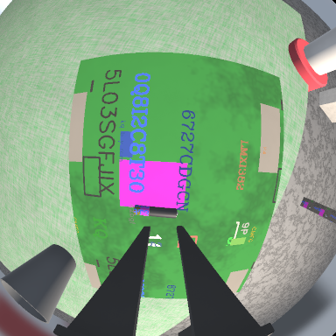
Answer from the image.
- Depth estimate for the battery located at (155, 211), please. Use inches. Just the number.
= 5.7
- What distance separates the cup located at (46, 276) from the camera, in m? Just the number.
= 0.102
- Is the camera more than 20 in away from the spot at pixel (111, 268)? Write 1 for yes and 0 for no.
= 0
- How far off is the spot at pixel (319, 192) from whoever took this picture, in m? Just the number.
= 1.165
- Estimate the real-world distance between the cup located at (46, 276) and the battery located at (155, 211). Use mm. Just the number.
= 164
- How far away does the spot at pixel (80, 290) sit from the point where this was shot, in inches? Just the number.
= 7.1
